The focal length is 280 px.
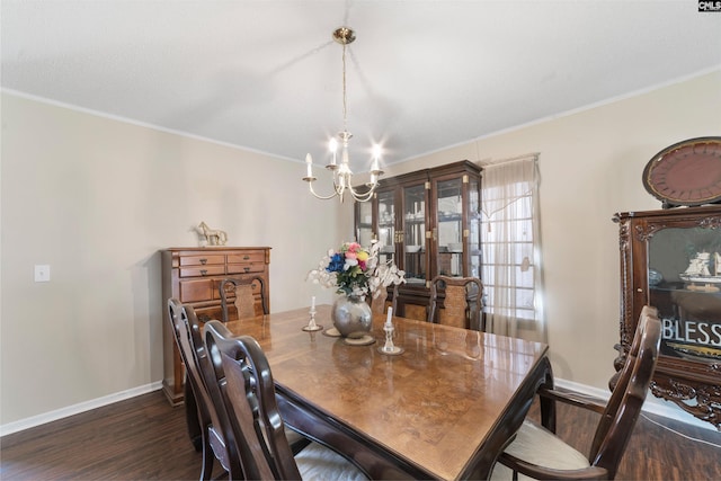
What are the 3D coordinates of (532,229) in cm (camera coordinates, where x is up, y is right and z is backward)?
(10, 159, -263)

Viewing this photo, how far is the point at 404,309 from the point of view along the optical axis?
312cm

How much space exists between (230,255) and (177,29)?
1.80 meters

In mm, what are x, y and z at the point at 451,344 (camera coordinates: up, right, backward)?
(-557, 487, -1526)

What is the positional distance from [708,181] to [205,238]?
3.92 m

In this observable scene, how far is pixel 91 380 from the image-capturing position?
234 cm

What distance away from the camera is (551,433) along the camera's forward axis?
1.26 metres

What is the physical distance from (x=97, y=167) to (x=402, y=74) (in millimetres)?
2613

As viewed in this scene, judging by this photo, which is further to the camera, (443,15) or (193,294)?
(193,294)

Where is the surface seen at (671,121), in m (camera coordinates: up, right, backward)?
(0.86, 2.25, -2.06)

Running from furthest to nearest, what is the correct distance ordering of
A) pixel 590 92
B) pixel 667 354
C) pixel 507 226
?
pixel 507 226, pixel 590 92, pixel 667 354

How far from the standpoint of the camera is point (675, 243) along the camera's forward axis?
5.83 feet

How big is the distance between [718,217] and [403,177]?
230 centimetres

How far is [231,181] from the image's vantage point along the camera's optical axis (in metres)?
3.20

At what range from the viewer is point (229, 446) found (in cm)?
103

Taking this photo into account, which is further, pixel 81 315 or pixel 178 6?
pixel 81 315

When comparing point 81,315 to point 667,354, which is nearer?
point 667,354

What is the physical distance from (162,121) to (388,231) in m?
2.49

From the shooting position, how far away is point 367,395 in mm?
997

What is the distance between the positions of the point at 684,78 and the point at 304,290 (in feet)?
13.0

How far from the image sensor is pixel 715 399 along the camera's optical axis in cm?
161

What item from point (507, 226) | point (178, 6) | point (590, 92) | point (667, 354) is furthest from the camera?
point (507, 226)

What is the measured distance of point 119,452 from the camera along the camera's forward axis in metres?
1.81
